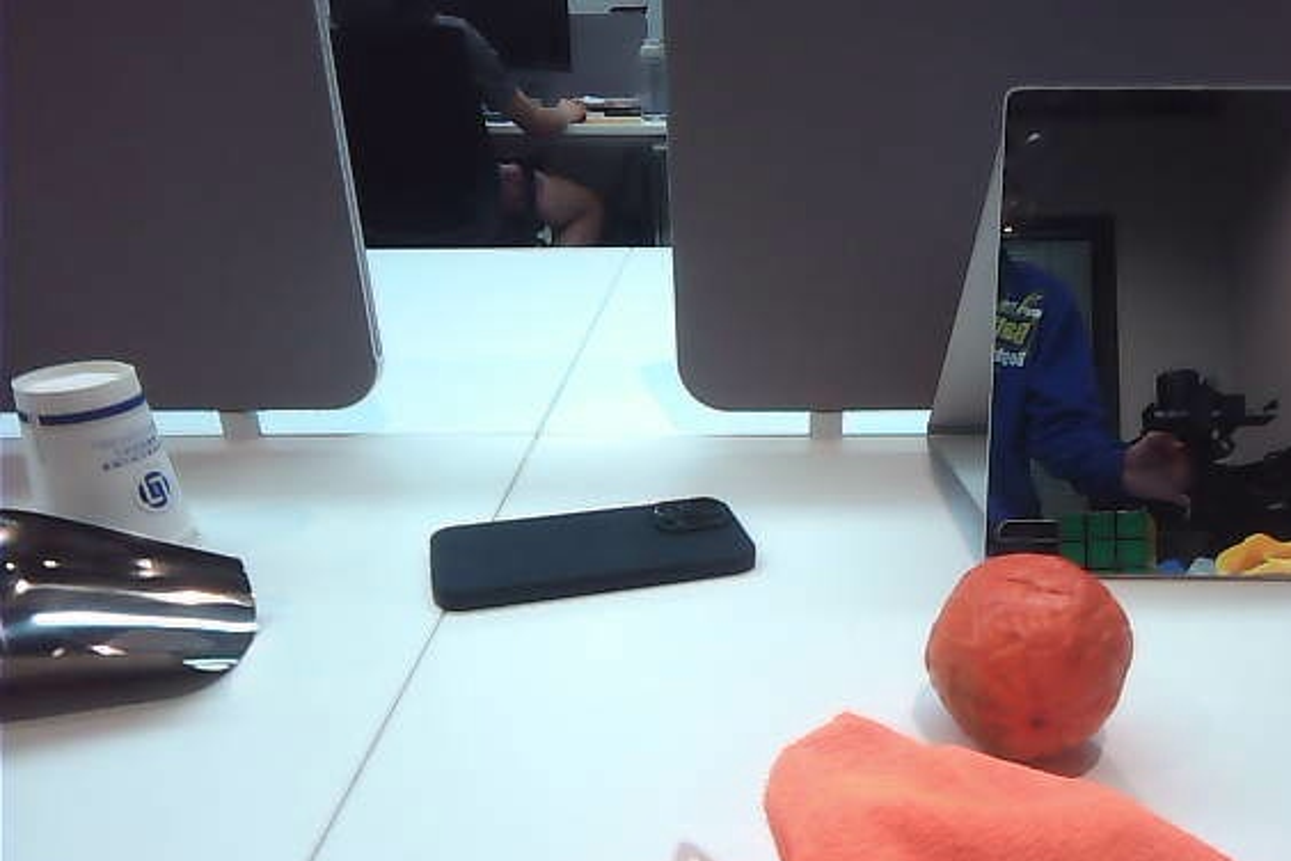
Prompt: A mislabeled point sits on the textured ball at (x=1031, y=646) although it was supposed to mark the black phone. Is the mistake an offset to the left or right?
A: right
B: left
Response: A: right

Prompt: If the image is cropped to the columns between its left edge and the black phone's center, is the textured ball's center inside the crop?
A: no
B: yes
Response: A: no

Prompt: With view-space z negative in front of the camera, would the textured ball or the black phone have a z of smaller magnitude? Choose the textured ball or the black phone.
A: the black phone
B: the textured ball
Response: B: the textured ball

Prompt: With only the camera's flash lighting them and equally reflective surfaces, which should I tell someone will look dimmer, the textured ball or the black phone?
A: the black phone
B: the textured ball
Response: A: the black phone

